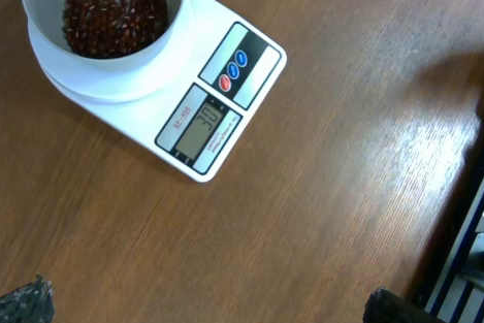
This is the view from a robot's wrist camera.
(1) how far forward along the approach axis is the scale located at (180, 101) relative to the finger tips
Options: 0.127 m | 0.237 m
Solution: 0.237 m
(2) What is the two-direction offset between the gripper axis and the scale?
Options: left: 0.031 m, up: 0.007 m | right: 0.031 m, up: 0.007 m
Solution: left: 0.031 m, up: 0.007 m
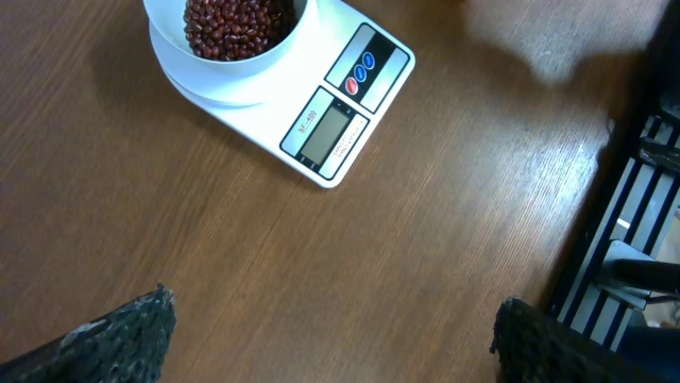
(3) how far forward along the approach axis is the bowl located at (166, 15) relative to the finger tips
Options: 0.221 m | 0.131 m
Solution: 0.221 m
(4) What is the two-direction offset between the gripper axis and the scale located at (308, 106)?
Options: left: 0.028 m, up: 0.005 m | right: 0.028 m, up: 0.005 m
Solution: left: 0.028 m, up: 0.005 m
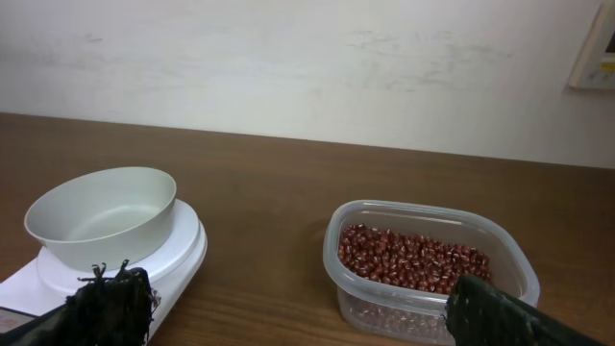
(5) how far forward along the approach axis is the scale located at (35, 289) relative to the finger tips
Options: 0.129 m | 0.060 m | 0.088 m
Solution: 0.129 m
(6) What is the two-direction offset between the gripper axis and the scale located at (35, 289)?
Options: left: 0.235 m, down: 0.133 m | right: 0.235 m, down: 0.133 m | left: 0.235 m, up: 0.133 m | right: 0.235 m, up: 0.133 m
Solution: left: 0.235 m, down: 0.133 m
